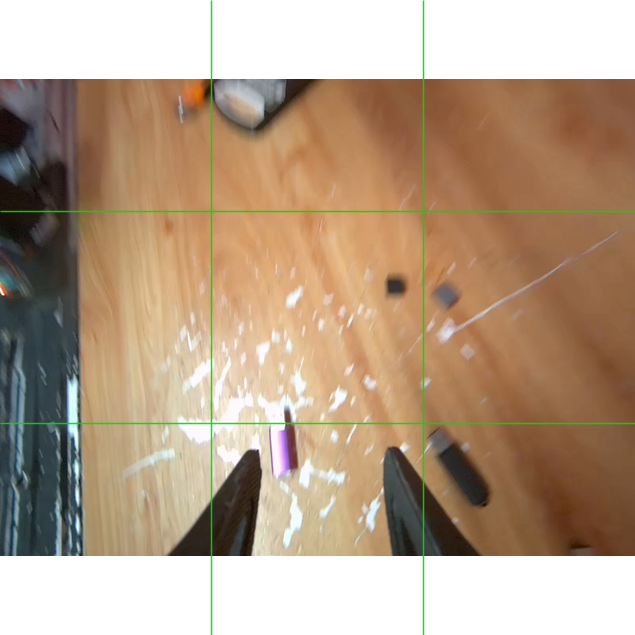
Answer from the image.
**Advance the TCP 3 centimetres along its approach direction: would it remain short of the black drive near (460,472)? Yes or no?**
yes

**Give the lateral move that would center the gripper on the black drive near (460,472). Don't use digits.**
right: ten centimetres

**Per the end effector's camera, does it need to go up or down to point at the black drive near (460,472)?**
down

